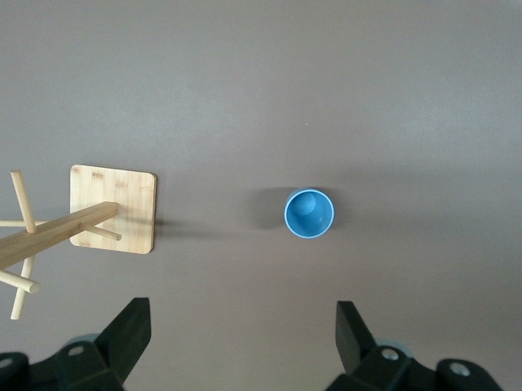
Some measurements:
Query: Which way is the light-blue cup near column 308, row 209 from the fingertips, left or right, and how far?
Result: 9.4 centimetres right.
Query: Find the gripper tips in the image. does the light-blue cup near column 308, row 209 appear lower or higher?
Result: Higher.
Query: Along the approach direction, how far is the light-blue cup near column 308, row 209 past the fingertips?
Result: 43.3 centimetres.
